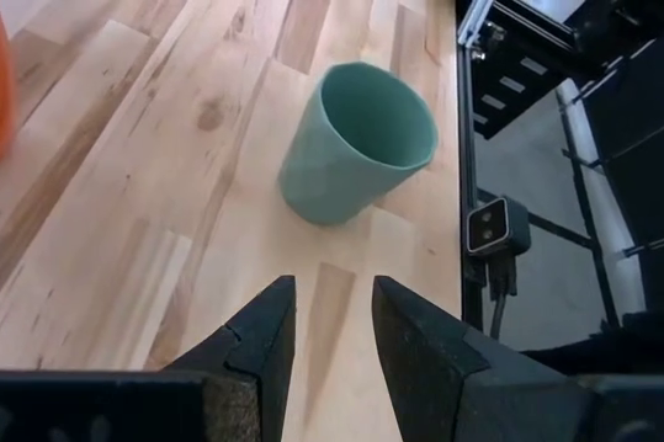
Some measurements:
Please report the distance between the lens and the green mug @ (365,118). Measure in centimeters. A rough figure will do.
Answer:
Close to 31 centimeters.
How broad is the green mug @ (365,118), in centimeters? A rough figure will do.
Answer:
About 8 centimeters, judging by the image.
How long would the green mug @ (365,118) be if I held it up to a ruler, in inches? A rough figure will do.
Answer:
Around 5 inches long.
